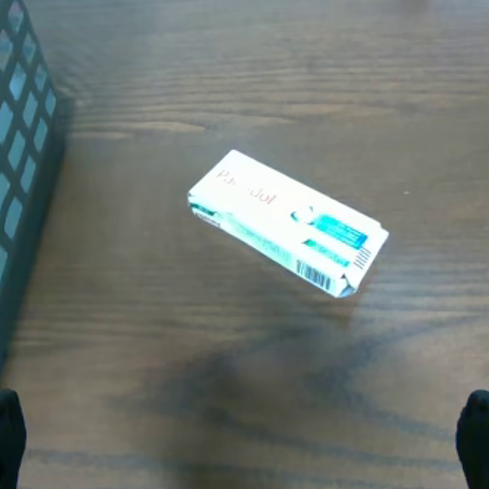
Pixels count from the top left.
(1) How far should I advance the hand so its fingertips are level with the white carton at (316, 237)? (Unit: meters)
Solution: Close to 0.203 meters.
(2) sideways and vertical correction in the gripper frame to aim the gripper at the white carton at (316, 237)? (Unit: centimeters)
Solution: Move the gripper 4.7 centimeters to the right and 5.4 centimeters down.
